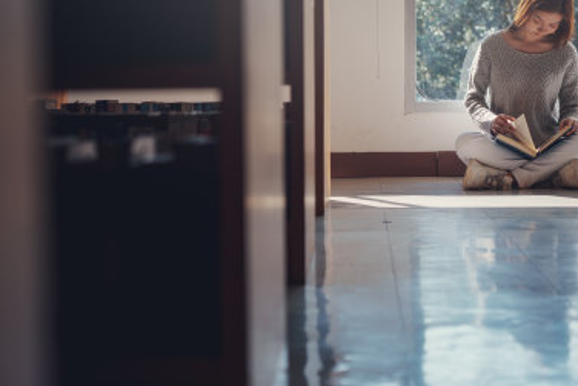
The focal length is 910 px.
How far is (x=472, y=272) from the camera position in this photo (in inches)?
86.6

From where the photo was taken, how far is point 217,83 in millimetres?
905

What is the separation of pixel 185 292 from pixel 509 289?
100cm

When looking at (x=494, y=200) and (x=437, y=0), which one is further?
(x=437, y=0)

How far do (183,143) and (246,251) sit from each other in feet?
0.92

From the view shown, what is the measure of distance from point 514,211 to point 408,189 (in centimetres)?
86

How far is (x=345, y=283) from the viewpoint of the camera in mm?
2074

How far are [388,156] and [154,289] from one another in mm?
3770

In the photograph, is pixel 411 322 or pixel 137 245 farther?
pixel 411 322

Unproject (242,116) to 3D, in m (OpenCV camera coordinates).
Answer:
(-0.05, -0.08, 0.91)

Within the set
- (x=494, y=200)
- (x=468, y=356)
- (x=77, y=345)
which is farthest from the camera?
(x=494, y=200)

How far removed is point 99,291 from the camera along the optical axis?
118cm

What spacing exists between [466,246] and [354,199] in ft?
4.10

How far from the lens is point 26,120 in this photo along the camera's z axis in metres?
0.61

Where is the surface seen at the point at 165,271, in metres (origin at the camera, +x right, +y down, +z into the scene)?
(-0.17, 0.11, 1.23)

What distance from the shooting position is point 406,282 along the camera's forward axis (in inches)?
82.4

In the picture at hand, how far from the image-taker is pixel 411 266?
7.51ft

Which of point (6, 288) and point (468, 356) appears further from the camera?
point (468, 356)

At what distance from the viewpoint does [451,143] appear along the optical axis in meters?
4.89

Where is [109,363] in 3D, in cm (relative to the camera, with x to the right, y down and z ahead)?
(-22, 21, 113)

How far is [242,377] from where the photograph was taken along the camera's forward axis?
0.95 meters

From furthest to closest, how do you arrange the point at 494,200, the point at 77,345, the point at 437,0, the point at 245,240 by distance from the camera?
1. the point at 437,0
2. the point at 494,200
3. the point at 77,345
4. the point at 245,240

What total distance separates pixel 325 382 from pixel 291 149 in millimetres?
855
